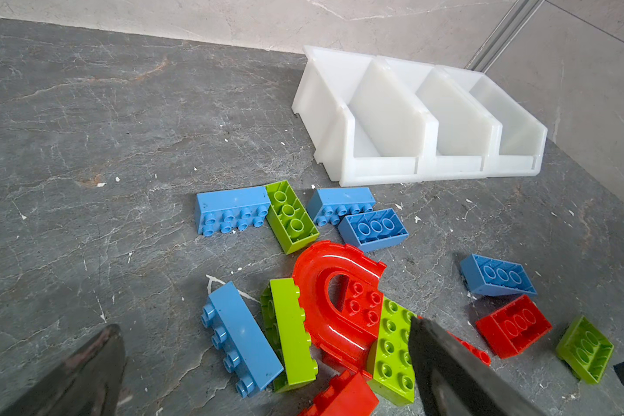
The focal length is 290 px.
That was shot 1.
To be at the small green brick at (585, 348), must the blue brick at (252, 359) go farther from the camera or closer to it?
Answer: farther
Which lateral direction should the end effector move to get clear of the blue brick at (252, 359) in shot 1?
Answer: right
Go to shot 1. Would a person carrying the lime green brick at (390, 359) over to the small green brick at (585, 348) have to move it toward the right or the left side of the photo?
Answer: right
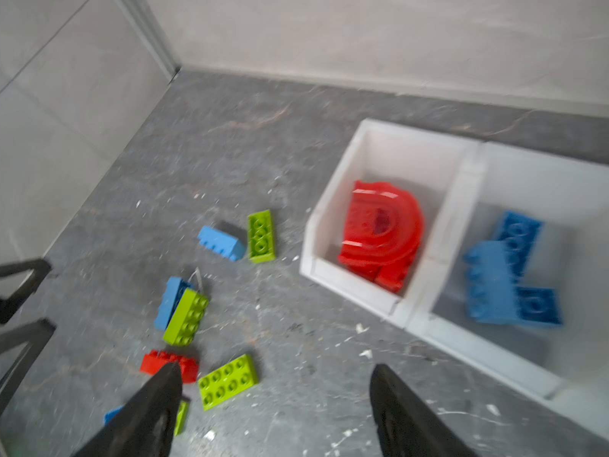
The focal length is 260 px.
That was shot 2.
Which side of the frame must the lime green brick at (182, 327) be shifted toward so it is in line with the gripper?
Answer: right
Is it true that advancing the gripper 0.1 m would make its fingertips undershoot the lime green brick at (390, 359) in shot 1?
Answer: no
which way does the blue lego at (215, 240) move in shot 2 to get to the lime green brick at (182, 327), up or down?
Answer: down
